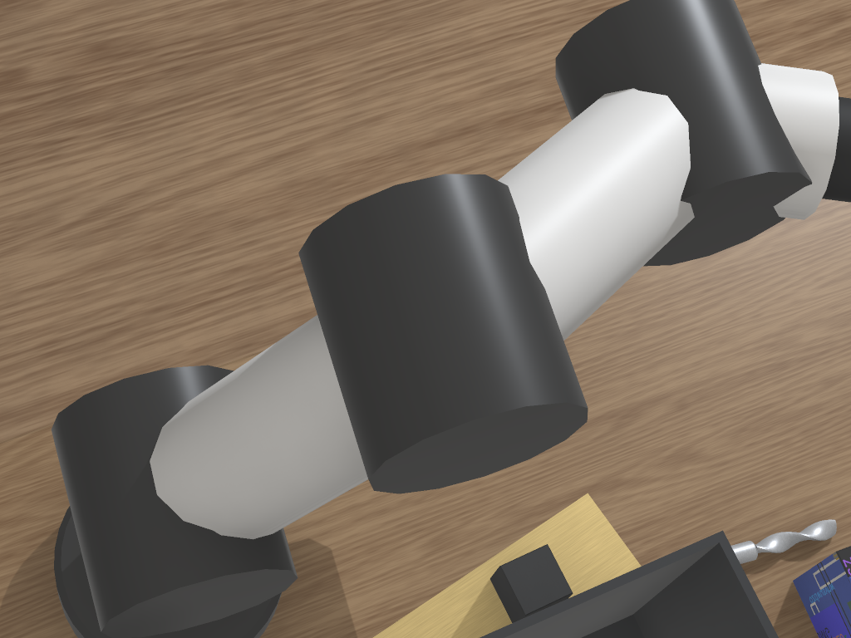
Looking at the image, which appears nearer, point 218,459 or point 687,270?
point 218,459

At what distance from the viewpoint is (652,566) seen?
834 millimetres

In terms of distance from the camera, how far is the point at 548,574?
96.8 centimetres

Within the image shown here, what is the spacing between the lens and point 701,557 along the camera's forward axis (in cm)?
87.1

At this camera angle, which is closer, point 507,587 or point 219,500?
point 219,500

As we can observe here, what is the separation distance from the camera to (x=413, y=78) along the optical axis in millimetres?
2076

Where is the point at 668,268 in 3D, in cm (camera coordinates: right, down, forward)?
(15.9, -3.3, 109.3)

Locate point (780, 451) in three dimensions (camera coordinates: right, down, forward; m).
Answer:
(0.224, 0.083, 1.056)

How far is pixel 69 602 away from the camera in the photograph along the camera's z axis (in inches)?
36.24

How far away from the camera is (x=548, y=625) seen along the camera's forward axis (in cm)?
84.4

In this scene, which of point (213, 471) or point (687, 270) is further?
point (687, 270)

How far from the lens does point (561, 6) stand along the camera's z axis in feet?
7.049

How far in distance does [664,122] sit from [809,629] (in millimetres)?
376

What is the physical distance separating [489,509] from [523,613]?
0.256 feet

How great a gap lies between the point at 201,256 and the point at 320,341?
1.235m

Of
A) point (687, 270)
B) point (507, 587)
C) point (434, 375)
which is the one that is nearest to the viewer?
point (434, 375)

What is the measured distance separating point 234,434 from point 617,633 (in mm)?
334

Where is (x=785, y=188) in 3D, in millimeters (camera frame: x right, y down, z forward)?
(177, -64, 821)

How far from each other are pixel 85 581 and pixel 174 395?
0.558 ft

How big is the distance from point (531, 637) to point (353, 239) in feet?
0.884

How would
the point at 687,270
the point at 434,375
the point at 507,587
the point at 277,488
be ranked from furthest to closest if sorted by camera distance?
the point at 687,270, the point at 507,587, the point at 277,488, the point at 434,375

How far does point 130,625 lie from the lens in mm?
821

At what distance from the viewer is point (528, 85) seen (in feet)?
6.878
